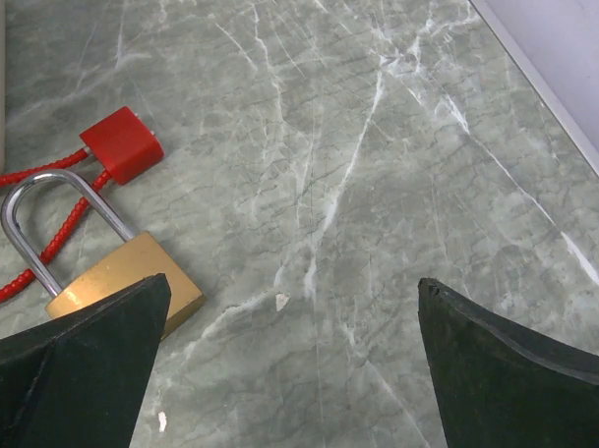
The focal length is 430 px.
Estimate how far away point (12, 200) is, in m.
0.22
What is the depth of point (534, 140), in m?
0.26
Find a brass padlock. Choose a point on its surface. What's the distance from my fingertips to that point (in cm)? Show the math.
Where the fingertips would meet: pixel (290, 287), depth: about 14.9 cm
Brass padlock: pixel (138, 259), depth: about 19.8 cm
Forward = object depth - fingertip depth = 19.8 - 14.9 = 4.9 cm
Right of the fingertips: about -7.3 cm
Down from the fingertips: about -0.7 cm
Distance = sqrt(forward^2 + right^2 + down^2) = sqrt(4.9^2 + (-7.3)^2 + (-0.7)^2) = 8.8 cm
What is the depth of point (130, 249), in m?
0.20
